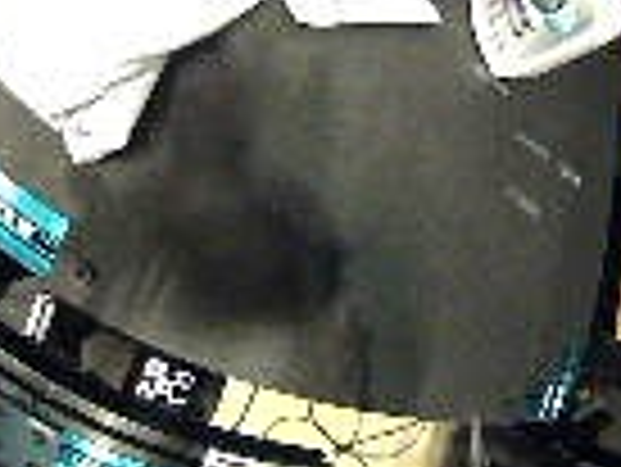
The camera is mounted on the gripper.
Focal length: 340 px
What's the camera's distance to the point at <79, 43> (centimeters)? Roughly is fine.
approx. 18cm
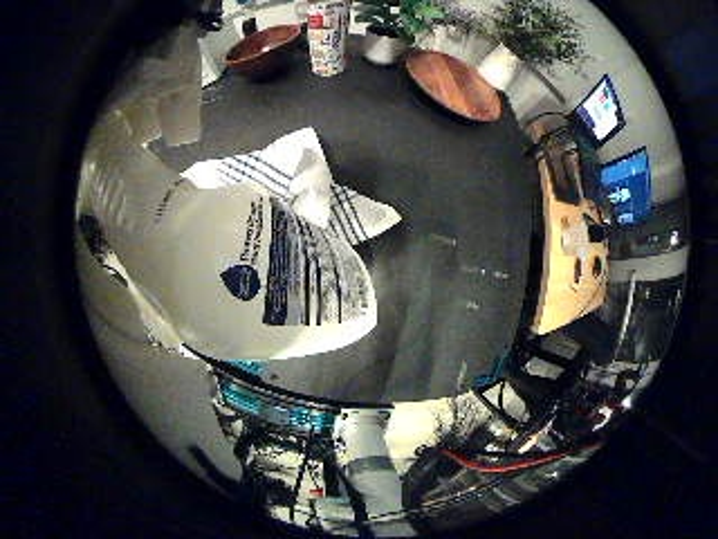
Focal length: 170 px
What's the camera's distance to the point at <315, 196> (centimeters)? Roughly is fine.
approx. 19cm
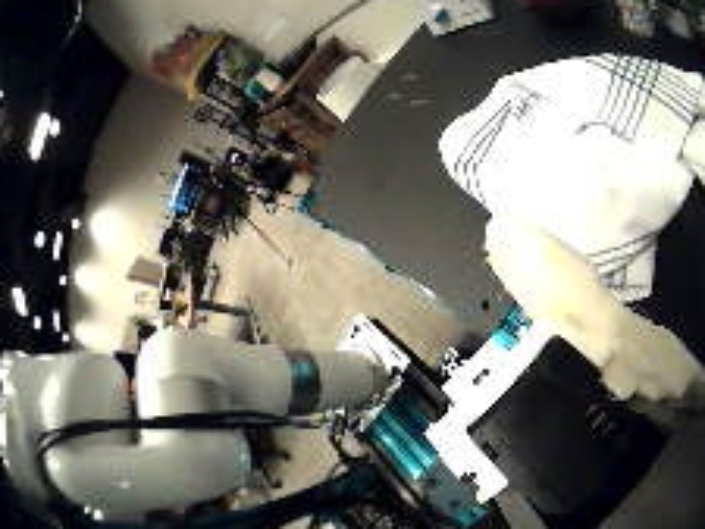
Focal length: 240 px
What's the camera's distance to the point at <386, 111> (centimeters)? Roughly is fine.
approx. 47cm
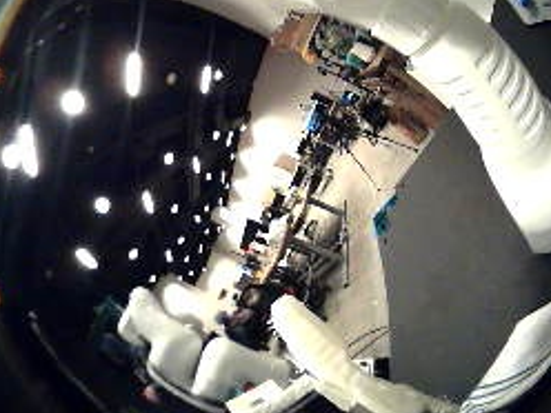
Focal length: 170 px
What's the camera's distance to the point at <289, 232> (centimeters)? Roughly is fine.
approx. 190cm
